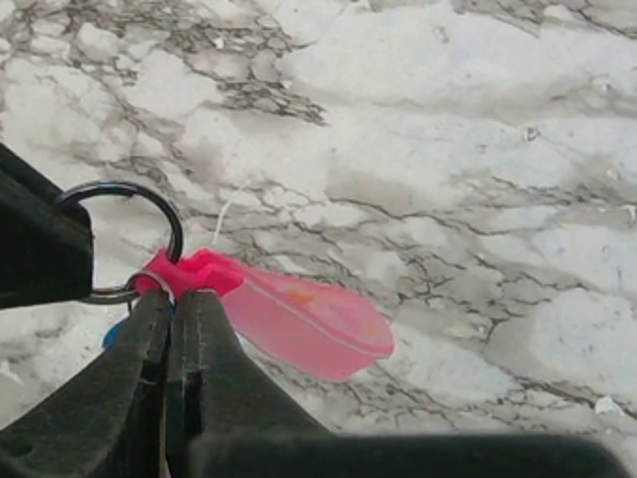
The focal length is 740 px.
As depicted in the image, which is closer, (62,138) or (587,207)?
(587,207)

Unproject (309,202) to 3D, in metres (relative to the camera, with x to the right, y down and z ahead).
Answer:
(-0.006, -0.019, 0.380)

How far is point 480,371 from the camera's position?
331mm

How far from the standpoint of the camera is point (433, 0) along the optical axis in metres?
0.427

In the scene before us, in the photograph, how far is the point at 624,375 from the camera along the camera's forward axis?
1.059 ft

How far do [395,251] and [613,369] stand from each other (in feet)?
0.340

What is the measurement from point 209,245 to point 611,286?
0.186 m

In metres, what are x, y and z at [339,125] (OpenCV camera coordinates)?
(0.010, -0.061, 0.398)

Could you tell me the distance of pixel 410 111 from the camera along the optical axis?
39.5 centimetres

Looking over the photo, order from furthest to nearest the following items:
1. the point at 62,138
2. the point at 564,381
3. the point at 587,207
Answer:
the point at 62,138 > the point at 587,207 > the point at 564,381

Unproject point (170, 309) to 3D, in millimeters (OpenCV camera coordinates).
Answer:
(-27, 13, 131)

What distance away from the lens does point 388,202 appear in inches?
14.71

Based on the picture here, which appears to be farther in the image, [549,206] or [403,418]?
[549,206]

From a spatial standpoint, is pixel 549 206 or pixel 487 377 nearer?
pixel 487 377

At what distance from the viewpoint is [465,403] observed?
1.070ft

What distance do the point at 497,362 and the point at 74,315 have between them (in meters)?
0.205

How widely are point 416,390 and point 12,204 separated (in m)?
0.240

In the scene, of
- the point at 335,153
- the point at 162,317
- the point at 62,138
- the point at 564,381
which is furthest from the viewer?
the point at 62,138

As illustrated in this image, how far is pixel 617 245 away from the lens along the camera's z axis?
0.348m

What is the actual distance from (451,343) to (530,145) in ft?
0.356

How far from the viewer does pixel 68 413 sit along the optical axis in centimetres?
8.4

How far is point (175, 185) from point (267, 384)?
313 mm

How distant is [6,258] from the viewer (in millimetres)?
127
